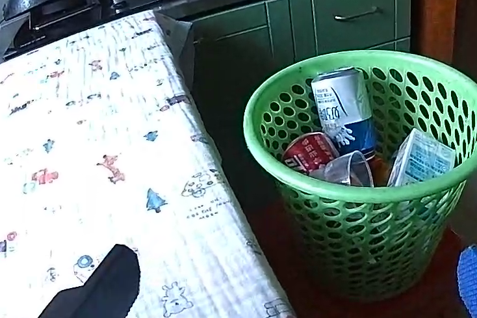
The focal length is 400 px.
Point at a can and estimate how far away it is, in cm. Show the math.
Position in the image: (342, 94)
Edges: (320, 122), (371, 109)
Apparent span = √((371 - 320)² + (122 - 109)²) = 53 px
Physical span ≈ 6.3 cm
Distance from the camera = focal length · physical span / apparent span = 400 · 6.3 / 53 = 47.5 cm
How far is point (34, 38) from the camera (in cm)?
80.5
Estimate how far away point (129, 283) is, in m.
0.099
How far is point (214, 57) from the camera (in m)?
0.929
